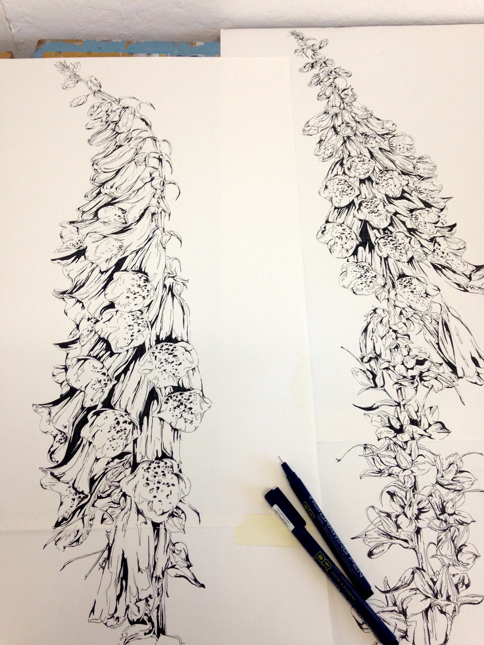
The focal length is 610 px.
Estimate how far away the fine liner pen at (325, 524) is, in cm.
46.9
